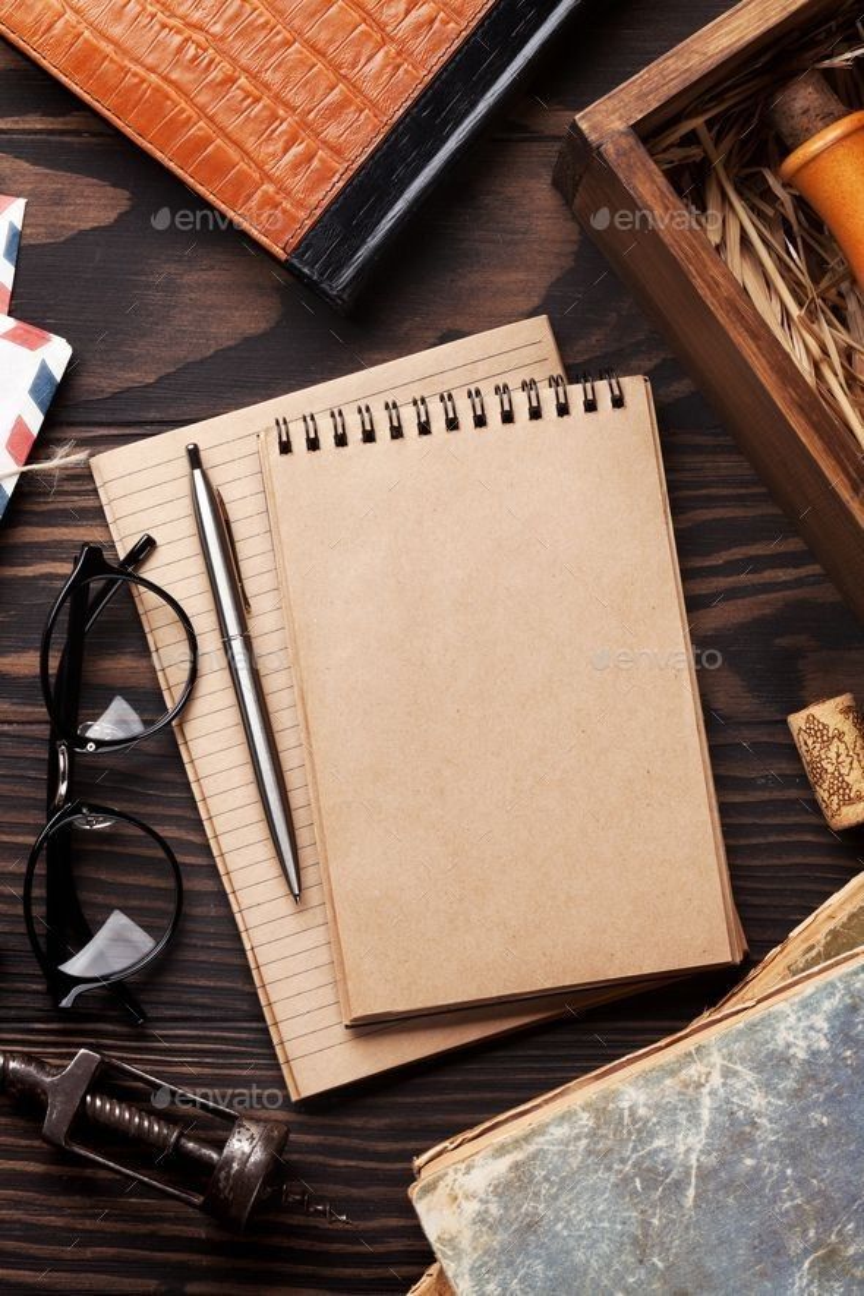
Say the depth of the silver ballpoint pen @ (x=243, y=662). -> 52cm.
Tell me the distance from the viewpoint to the black eyeglasses @ (x=81, y=839). -> 53cm.
What distance is the pen clip @ (x=233, y=551) from the camera at? -> 53cm.
